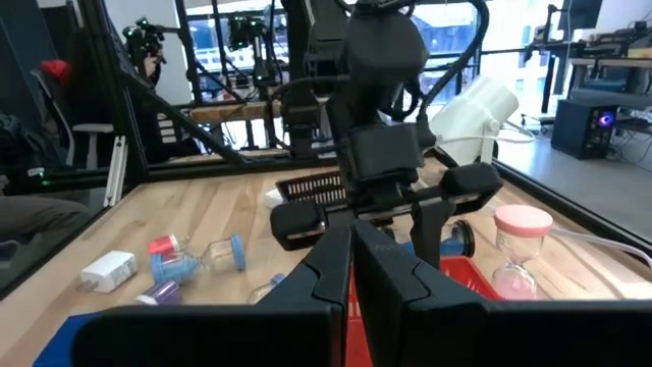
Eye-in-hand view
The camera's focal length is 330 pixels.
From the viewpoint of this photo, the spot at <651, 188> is 2.32 m away.
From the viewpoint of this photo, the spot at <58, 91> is 1.93 m away.
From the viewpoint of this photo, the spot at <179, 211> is 0.57 m away.
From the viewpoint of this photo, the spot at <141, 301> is 0.32 m away.
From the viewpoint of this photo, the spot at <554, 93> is 3.50 m away.
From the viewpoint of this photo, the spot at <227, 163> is 0.75 m away.
